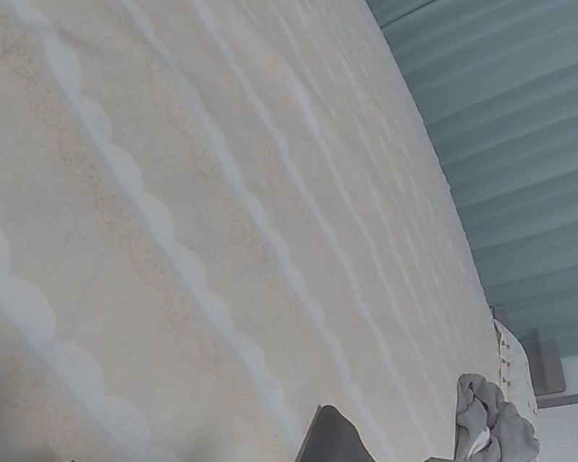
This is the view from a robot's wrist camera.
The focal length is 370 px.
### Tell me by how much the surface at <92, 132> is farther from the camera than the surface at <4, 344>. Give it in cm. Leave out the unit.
5.9

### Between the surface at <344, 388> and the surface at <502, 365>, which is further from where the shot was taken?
surface at <502, 365>

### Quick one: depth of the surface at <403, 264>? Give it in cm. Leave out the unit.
48.9

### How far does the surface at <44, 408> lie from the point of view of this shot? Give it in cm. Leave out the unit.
10.3

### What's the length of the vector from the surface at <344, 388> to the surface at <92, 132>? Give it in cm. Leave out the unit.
24.2

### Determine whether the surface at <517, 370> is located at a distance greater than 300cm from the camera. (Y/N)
N

